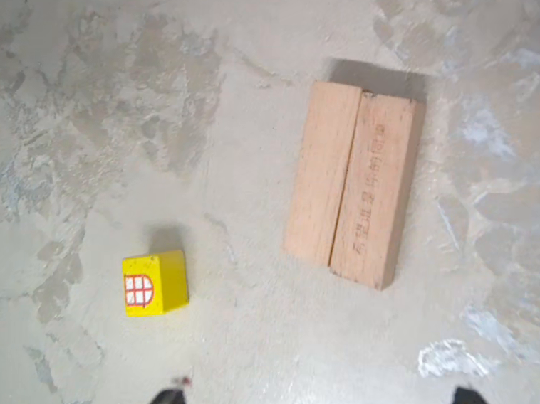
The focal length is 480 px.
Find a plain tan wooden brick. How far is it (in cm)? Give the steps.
Position in the image: (333, 109)
Edges: (304, 260), (338, 84)
Size in pixels = √((338 - 304)² + (260 - 84)²) = 179 px
Real size ≈ 7.5 cm
Depth = focal length · real size / size in pixels = 480 · 7.5 / 179 = 20.1 cm
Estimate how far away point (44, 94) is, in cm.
33.6
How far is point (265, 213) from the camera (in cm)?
24.5
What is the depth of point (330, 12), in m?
0.232
